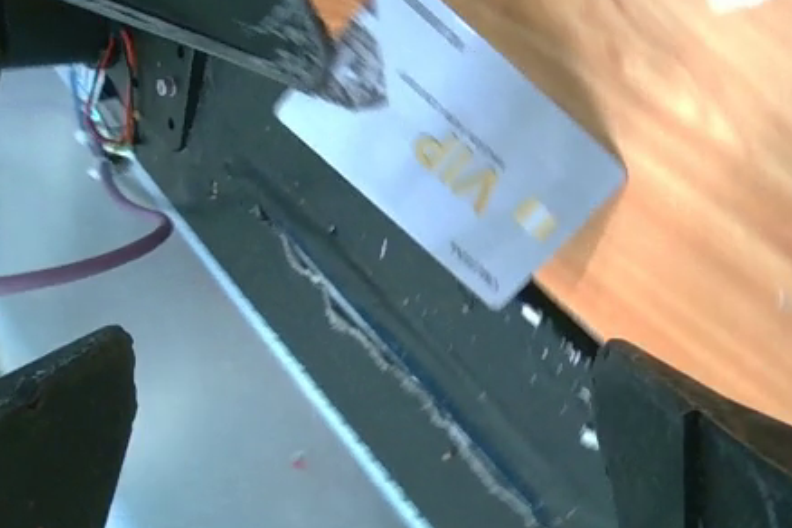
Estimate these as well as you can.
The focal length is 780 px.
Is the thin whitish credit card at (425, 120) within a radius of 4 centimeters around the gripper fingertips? nope
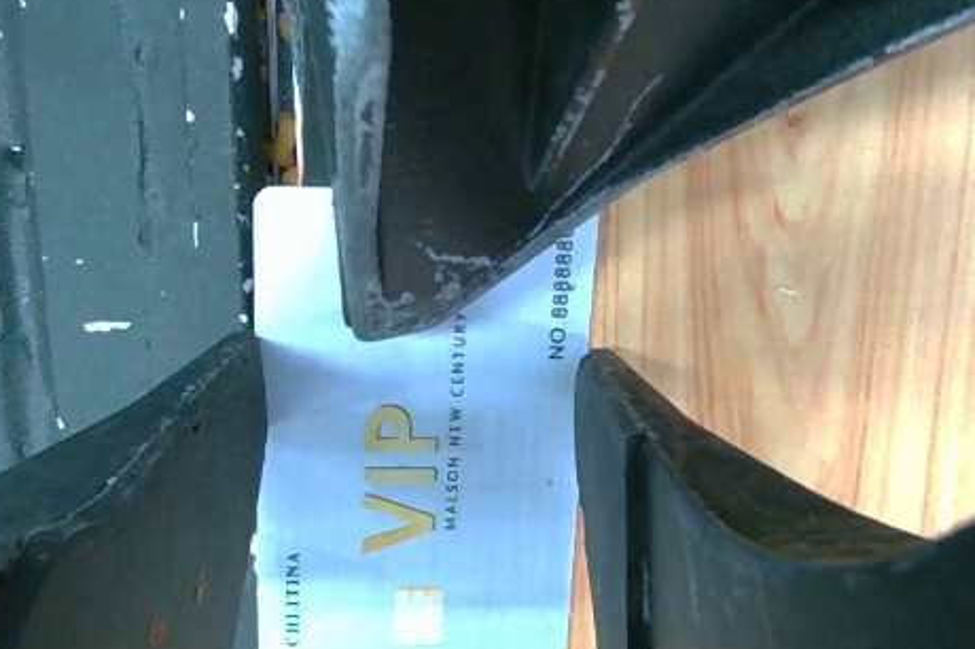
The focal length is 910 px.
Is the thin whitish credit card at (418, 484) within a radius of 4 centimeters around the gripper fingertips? yep
